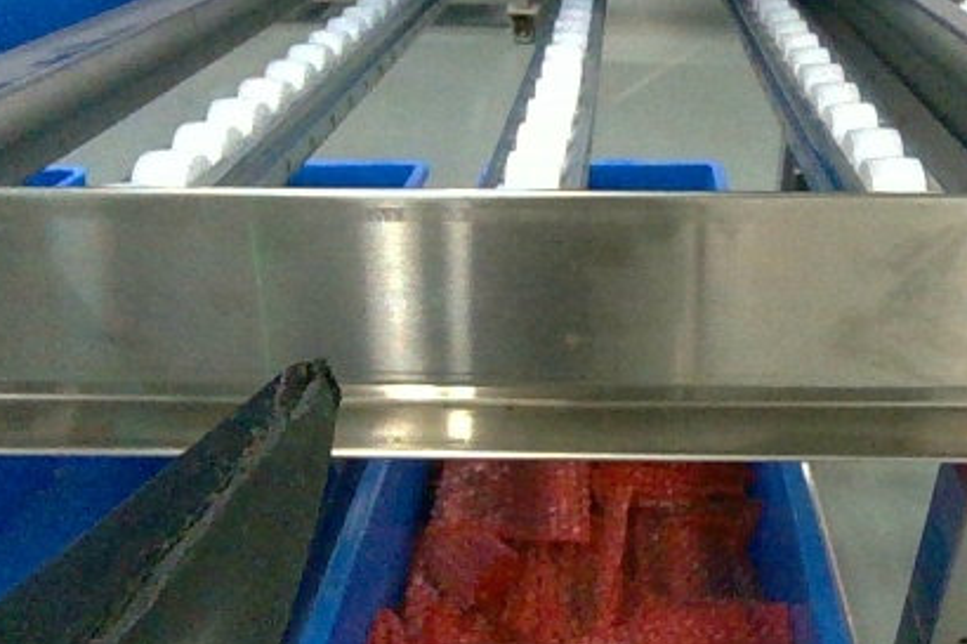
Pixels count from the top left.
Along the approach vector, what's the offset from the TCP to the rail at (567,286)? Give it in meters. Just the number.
0.160
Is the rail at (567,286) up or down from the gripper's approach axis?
down
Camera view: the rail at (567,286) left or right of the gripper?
left
